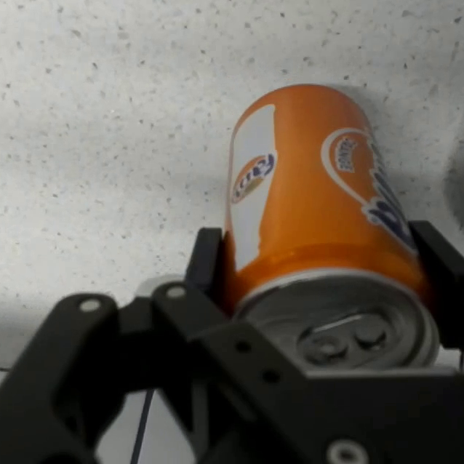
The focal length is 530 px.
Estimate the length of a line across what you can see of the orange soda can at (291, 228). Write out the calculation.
Actual size ≈ 5.2 cm
Opposite edges: (225, 231), (407, 223)
Size in pixels = √((407 - 225)² + (231 - 223)²) = 182 px
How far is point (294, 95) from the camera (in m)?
0.19
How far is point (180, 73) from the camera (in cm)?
22.2
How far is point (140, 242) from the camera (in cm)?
28.5
